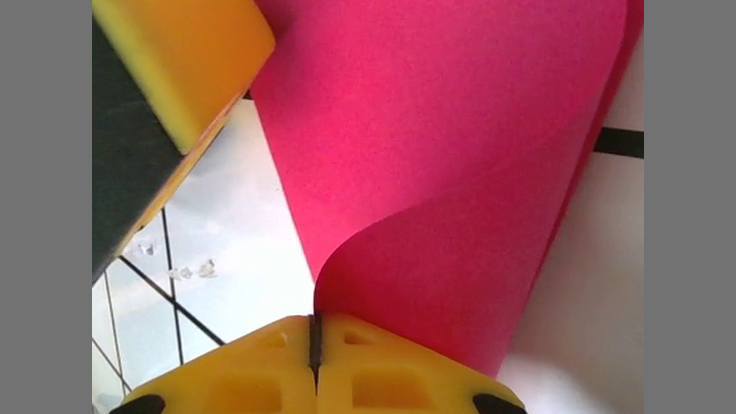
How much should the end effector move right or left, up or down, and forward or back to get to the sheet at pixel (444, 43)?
0.9 in to the right / 2.0 in up / 0.9 in forward
